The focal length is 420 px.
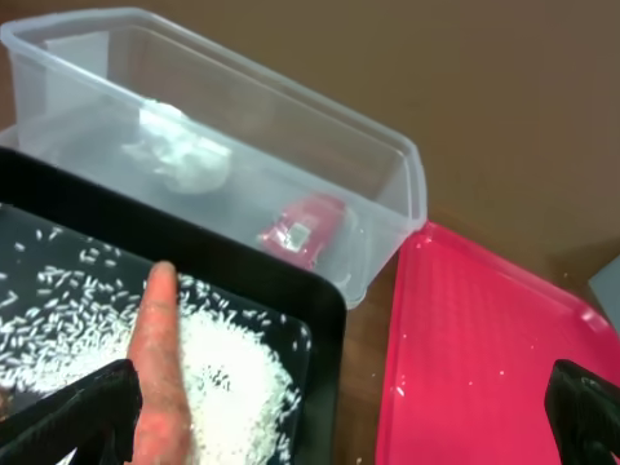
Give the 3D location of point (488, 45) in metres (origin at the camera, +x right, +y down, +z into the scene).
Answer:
(0.222, -0.231, 0.499)

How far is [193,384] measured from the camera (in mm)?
251

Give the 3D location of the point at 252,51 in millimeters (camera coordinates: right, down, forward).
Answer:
(-74, -240, 561)

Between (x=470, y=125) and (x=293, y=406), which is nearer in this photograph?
(x=293, y=406)

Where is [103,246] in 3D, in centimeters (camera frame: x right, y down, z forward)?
(-14.5, 1.0, 31.0)

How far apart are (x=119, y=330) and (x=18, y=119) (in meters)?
0.18

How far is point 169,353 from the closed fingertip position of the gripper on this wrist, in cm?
16.3

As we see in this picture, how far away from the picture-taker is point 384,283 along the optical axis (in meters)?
0.41

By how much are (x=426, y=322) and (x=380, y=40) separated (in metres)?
0.36

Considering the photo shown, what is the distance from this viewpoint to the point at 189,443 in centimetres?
19.9

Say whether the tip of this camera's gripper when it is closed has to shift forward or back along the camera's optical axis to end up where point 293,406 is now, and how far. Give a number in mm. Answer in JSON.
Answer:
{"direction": "forward", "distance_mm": 171}

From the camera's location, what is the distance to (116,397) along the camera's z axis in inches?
3.54

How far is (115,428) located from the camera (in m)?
0.09

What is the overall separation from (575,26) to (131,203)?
0.52 meters

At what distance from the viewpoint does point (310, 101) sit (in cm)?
44.1

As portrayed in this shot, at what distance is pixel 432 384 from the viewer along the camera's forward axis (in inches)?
12.75

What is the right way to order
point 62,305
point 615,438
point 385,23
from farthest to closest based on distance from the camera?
point 385,23 → point 62,305 → point 615,438

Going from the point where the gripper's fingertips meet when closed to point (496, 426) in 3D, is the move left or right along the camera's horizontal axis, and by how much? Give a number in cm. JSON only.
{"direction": "right", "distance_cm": 13.8}

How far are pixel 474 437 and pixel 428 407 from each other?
4.0cm

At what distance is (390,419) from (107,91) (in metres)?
0.29

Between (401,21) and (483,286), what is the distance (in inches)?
13.29

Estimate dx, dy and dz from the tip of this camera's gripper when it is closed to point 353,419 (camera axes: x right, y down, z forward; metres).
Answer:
(0.022, 0.091, 0.182)

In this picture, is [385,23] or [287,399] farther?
[385,23]

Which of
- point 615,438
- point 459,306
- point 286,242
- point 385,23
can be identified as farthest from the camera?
point 385,23

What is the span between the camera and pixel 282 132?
0.47 m

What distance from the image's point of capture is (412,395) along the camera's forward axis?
0.31 meters
